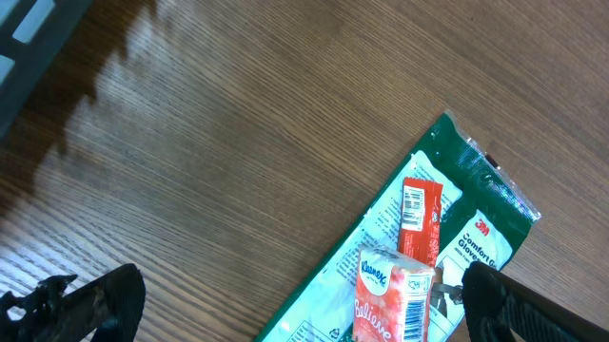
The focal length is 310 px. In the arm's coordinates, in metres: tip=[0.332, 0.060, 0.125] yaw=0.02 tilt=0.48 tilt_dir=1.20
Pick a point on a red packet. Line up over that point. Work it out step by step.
Red packet: pixel (422, 207)
Where the gripper would land: (266, 214)
Gap right in the picture: about 0.115 m
Gap up in the picture: about 0.007 m
Picture right, in the arm's axes = (cos(yaw), sin(yaw)) = (cos(0.02), sin(0.02)) = (1.000, 0.020)
Picture up, in the arm's axes = (-sin(yaw), cos(yaw)) = (-0.020, 1.000)
Move = gap right * picture right + gap up * picture up = 0.115 * (1.000, 0.020) + 0.007 * (-0.020, 1.000) = (0.115, 0.009) m
Target = tip + move = (0.332, 0.060) + (0.115, 0.009) = (0.447, 0.069) m
Length of the move = sqrt(0.115^2 + 0.009^2) = 0.115 m
Lined up before the move (within 0.02 m)? 0.115 >= 0.02, so no
